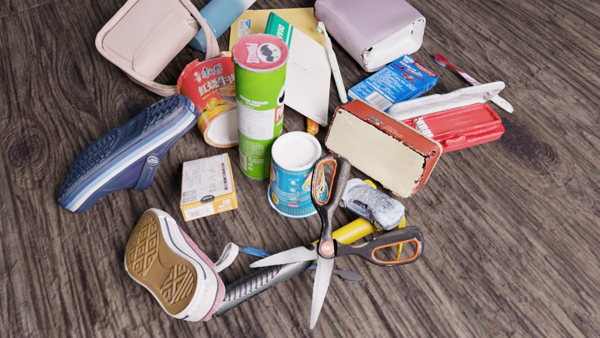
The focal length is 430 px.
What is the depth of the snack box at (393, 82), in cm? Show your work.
Opposite edges: (350, 100), (416, 60)
Real size parallel to the image plane ≈ 14.6 cm
Size in pixels = √((416 - 350)² + (100 - 60)²) = 77 px
Depth = focal length × real size / size in pixels = 430 × 14.6 / 77 = 81.5 cm
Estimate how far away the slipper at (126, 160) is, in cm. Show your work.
Opposite edges: (57, 202), (197, 116)
Real size parallel to the image plane ≈ 25.8 cm
Size in pixels = √((197 - 57)² + (202 - 116)²) = 164 px
Depth = focal length × real size / size in pixels = 430 × 25.8 / 164 = 67.6 cm
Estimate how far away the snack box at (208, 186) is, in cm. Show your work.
Opposite edges: (198, 158), (210, 215)
Real size parallel to the image plane ≈ 8.7 cm
Size in pixels = √((210 - 198)² + (215 - 158)²) = 58 px
Depth = focal length × real size / size in pixels = 430 × 8.7 / 58 = 64.5 cm
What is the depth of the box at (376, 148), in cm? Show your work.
Opposite edges: (331, 120), (429, 176)
Real size parallel to the image plane ≈ 17.5 cm
Size in pixels = √((429 - 331)² + (176 - 120)²) = 113 px
Depth = focal length × real size / size in pixels = 430 × 17.5 / 113 = 66.6 cm
